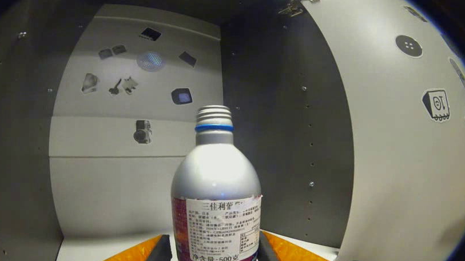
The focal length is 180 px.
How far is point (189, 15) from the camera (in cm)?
37.1
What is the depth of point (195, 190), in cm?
10.6
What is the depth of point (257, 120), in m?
0.31
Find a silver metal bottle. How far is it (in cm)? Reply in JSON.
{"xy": [215, 213], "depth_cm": 10.1}
